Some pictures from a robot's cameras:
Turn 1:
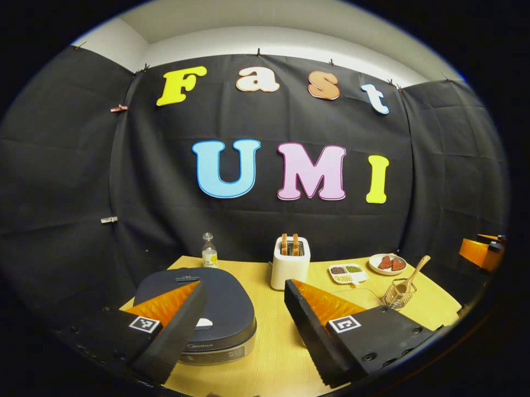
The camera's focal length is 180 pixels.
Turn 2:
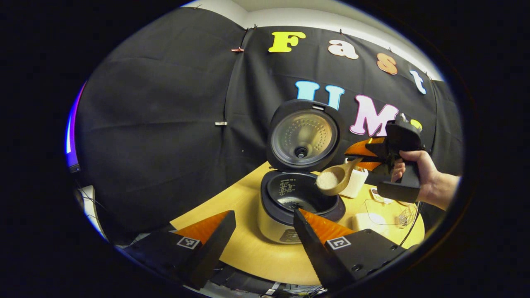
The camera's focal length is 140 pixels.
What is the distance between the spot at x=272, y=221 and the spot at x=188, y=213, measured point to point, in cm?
28.2
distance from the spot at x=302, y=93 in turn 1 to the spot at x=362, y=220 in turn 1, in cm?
85.1
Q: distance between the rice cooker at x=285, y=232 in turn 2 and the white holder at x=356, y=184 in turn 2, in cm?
48.0
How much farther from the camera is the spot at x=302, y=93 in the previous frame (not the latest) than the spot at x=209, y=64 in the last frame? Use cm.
15.1
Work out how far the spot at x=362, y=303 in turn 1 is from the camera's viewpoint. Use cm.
41.4
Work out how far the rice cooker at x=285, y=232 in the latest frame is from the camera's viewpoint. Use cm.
23.1
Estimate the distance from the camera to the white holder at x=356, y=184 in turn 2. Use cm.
50.8
